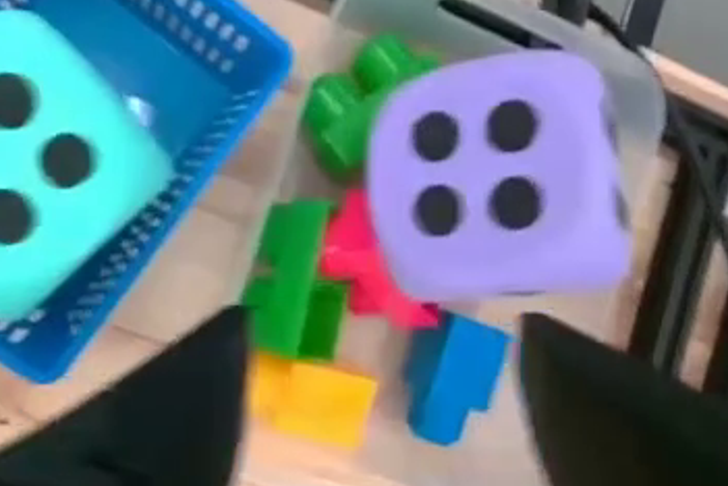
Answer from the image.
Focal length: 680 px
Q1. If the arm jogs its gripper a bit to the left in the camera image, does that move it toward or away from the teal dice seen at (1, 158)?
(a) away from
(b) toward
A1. (b)

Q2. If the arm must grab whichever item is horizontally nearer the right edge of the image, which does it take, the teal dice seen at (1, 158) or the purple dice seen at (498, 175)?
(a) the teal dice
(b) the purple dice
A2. (b)

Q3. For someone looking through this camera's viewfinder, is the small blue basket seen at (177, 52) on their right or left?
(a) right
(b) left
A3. (b)

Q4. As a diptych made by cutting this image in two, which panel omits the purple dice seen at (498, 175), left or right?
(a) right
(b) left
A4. (b)

